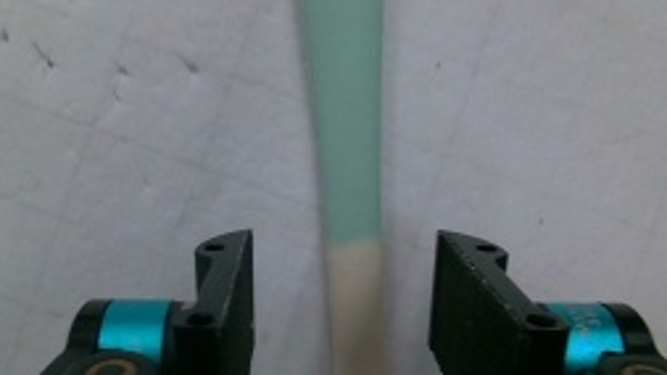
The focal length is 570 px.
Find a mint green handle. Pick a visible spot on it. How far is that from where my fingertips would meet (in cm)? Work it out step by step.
Where the fingertips would meet: pixel (338, 289), depth ≈ 11.4 cm
Mint green handle: pixel (338, 22), depth ≈ 12.0 cm
Ahead = object depth - fingertip depth = 12.0 - 11.4 = 0.6 cm
Right of the fingertips ≈ 0.1 cm
Down from the fingertips ≈ -5.5 cm
Distance = √(ahead² + right² + down²) = √(0.6² + 0.1² + (-5.5)²) = 5.5 cm
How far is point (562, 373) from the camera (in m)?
0.07
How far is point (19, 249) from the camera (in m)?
0.12
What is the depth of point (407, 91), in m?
0.12
